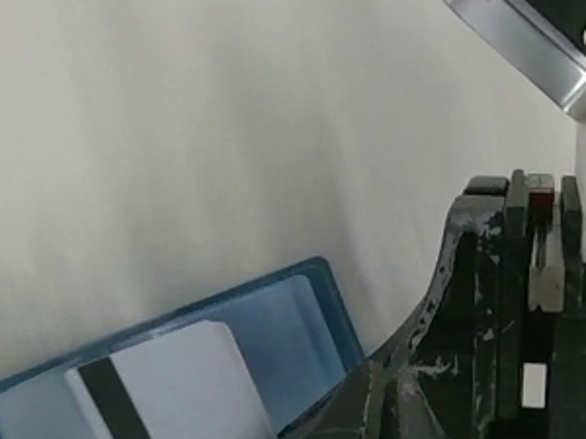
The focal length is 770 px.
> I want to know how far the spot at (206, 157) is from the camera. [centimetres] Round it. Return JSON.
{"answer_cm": 27}
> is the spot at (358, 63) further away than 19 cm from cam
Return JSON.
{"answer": true}
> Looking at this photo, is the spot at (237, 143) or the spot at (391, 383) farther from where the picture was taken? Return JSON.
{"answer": "spot at (237, 143)"}
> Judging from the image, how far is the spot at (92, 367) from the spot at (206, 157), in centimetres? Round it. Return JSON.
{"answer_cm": 9}
